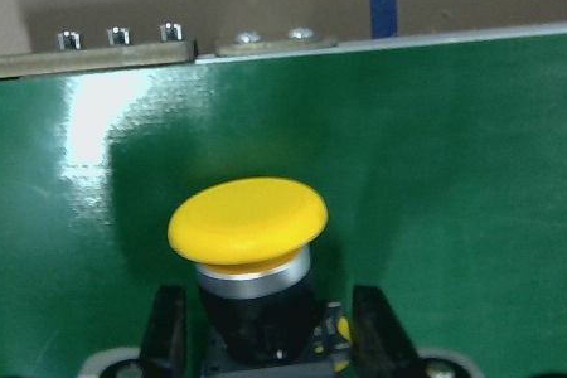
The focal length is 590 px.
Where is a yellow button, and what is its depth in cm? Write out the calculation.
Pixel: (255, 219)
Edges: (168, 234), (326, 208)
Size in the image = √((326 − 168)² + (234 − 208)²) = 160 px
True size ≈ 4.1 cm
Distance = focal length × true size ÷ size in the image = 590 × 4.1 ÷ 160 = 15.1 cm
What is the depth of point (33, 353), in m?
0.183
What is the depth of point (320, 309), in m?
0.159
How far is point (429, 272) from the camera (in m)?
0.178
